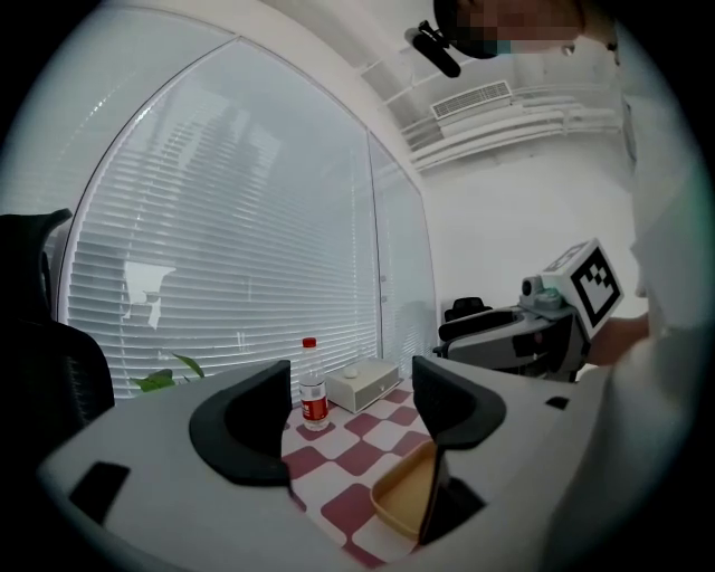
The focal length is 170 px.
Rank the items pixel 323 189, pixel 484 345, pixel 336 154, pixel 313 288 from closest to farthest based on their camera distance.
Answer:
pixel 484 345
pixel 313 288
pixel 323 189
pixel 336 154

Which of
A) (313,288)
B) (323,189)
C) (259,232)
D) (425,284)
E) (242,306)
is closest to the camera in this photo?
(242,306)

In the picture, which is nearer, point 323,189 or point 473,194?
point 323,189

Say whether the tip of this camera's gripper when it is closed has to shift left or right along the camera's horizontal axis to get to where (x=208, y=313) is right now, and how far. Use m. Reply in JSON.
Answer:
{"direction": "left", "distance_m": 0.347}

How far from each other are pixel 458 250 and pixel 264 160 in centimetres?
183.8

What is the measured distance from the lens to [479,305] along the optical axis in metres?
1.450

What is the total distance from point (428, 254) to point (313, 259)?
129.6 centimetres

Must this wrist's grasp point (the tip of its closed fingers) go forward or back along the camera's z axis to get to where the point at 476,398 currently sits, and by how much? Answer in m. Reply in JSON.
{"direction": "back", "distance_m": 0.064}

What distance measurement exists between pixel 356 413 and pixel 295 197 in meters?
0.693

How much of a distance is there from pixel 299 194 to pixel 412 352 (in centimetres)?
111.6

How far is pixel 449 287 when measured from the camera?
5.461ft

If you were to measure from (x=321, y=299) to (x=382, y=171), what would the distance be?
39.62 inches

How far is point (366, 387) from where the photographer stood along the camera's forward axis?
0.425 metres

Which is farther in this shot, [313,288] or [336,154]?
[336,154]

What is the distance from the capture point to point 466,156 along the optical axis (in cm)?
157.2

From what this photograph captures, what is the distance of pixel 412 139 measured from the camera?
5.393ft

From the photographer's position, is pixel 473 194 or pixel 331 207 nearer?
pixel 331 207

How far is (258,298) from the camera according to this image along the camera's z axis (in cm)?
41.5

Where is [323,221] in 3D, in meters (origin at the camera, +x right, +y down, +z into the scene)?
(-0.121, -0.236, 0.615)

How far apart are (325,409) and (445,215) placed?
6.827 ft

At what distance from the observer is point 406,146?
5.187 feet

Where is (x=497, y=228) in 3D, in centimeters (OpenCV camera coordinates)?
(146.0, -56.4, 137.9)

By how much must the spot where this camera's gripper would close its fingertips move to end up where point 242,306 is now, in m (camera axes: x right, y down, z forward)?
(-0.294, 0.006, 0.271)

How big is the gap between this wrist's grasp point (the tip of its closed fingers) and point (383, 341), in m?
0.754

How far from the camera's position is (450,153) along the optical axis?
1394 millimetres

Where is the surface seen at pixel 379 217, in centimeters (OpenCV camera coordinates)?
(13.7, -37.8, 91.9)

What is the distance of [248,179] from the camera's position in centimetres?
39.8
